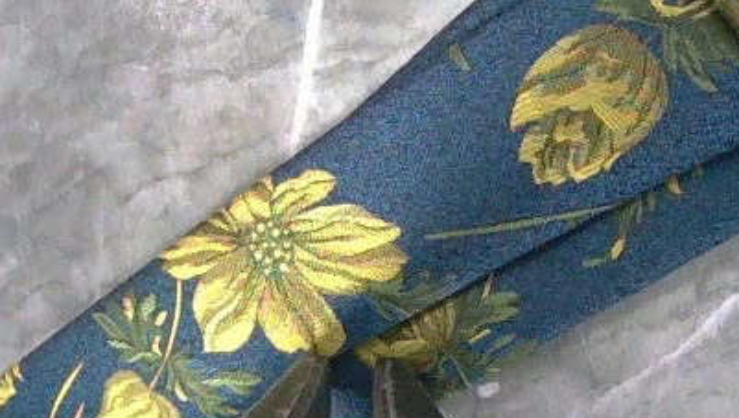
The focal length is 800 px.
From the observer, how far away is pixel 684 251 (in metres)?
0.124

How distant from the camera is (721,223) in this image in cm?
12.1

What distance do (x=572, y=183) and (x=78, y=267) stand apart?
113mm

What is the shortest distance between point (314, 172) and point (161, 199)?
0.148 ft

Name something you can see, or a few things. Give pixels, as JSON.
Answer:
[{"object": "tie", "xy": [417, 170]}]

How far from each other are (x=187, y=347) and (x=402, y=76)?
2.53 inches

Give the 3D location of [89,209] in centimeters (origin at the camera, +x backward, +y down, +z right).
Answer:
(-17.6, 0.0, -6.1)

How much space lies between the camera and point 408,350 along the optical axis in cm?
13.9

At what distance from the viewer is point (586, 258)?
127mm

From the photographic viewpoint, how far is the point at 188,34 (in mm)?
161

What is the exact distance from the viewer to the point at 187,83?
16.3 centimetres

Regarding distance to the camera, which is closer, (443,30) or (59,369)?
(443,30)

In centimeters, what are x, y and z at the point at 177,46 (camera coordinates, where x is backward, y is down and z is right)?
(-16.2, -3.2, -3.8)

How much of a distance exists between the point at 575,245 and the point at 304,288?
0.047 metres

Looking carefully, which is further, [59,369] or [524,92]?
[59,369]

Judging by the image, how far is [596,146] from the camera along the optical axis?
0.121 m

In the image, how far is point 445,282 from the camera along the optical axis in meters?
0.132

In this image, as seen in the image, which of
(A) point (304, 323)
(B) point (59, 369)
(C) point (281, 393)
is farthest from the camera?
(B) point (59, 369)
